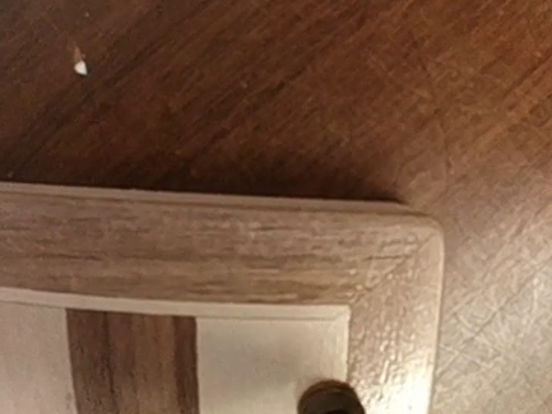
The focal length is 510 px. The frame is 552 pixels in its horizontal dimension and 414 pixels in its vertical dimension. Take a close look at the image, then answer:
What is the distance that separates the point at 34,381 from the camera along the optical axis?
10.8 centimetres

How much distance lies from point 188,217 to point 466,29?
0.089 metres

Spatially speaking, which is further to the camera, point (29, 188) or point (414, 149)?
point (414, 149)

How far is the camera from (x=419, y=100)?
0.129 metres

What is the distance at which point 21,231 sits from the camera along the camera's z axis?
10.4cm

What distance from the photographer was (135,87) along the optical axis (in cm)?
12.6

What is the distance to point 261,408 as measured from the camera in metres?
0.111

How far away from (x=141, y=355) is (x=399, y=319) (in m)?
0.058

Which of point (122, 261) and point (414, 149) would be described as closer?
point (122, 261)

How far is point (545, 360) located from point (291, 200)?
0.098m

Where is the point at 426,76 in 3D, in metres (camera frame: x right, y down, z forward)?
(0.040, -0.035, 0.128)

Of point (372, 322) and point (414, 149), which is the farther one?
point (414, 149)

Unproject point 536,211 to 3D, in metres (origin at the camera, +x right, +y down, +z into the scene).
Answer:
(0.075, 0.002, 0.134)

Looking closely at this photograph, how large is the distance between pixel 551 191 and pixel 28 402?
0.497ft

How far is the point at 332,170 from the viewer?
0.130 meters

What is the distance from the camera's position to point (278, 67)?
127 millimetres

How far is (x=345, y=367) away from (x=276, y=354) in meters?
0.016

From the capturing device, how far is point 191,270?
107 mm

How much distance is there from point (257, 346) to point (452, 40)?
3.68 inches

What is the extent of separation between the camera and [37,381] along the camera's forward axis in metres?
0.108

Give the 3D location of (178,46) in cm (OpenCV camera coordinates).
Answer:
(-2.6, -4.1, 12.5)
